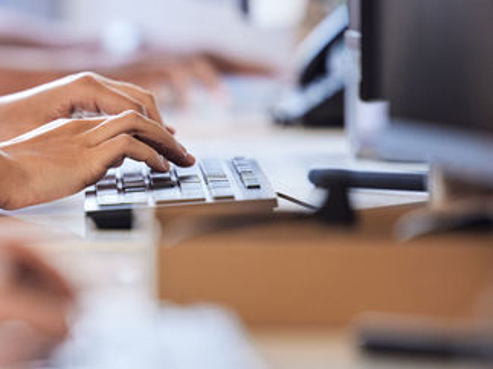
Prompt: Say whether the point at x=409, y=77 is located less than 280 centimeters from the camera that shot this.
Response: Yep

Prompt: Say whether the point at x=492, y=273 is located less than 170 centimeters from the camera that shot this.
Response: Yep

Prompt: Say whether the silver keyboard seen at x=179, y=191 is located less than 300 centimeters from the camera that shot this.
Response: Yep

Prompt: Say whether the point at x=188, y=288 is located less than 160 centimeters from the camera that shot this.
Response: Yep

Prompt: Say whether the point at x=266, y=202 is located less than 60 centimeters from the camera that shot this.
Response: Nope

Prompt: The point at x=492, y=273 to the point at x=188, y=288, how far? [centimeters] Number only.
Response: 18.7

